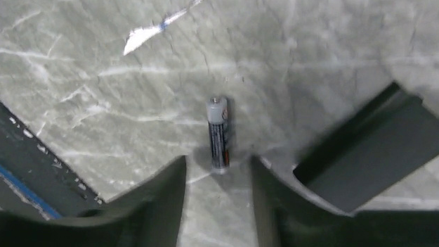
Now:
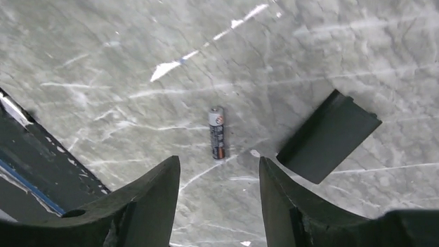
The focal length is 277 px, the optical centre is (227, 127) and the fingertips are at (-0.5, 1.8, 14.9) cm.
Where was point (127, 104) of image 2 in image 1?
[97, 84]
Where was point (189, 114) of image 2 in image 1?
[176, 103]
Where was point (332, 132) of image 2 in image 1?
[381, 146]
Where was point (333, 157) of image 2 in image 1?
[378, 181]
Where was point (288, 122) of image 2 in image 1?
[314, 125]
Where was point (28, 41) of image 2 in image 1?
out of view
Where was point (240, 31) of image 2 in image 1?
out of view
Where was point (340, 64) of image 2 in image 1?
[409, 40]
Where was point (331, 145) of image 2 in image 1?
[376, 164]
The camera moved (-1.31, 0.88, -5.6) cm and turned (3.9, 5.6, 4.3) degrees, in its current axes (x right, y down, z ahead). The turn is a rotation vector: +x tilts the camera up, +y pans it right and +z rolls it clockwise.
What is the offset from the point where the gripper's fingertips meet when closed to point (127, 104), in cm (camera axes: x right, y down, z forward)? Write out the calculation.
Match in image 1: (97, 84)
Lens distortion: small
Corrected for the turn = (97, 84) rotated by (-3.9, -5.6, -4.3) degrees = (61, 113)
Parallax in x = 61 - 127 = -66 px
Pixels from centre = 61 - 227 = -166 px
Depth = (focal length * move right - pixels from centre * move ahead) / parallax = (277 * (-1.31) - (-166) * (-5.6)) / (-66) = (-362.87 - 929.6) / (-66) = -1292.47 / (-66) = 19.6 cm
Right of the camera = (x - centre x) * depth / focal length = (127 - 227) * 19.6 / 277 = -7.1 cm
Down from the camera = (y - centre y) * depth / focal length = (104 - 127) * 19.6 / 277 = -1.6 cm
From the fingertips = (right, down, depth) - fingertips = (-7.1, -1.6, 19.6) - (-0.5, 1.8, 14.9) = (-6.6, -3.4, 4.7) cm
Between the fingers? no
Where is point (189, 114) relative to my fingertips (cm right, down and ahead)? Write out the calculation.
Match in image 1: (176, 103)
Lens distortion: small
Corrected for the turn = (176, 103) rotated by (-3.9, -5.6, -4.3) degrees = (147, 127)
Parallax in x = 147 - 189 = -42 px
Pixels from centre = 147 - 227 = -80 px
Depth = (focal length * move right - pixels from centre * move ahead) / parallax = (277 * (-1.31) - (-80) * (-5.6)) / (-42) = (-362.87 - 448) / (-42) = -810.87 / (-42) = 19.3 cm
Right of the camera = (x - centre x) * depth / focal length = (189 - 227) * 19.3 / 277 = -2.6 cm
Down from the camera = (y - centre y) * depth / focal length = (114 - 127) * 19.3 / 277 = -0.9 cm
From the fingertips = (right, down, depth) - fingertips = (-2.6, -0.9, 19.3) - (-0.5, 1.8, 14.9) = (-2.1, -2.7, 4.4) cm
Between the fingers? no
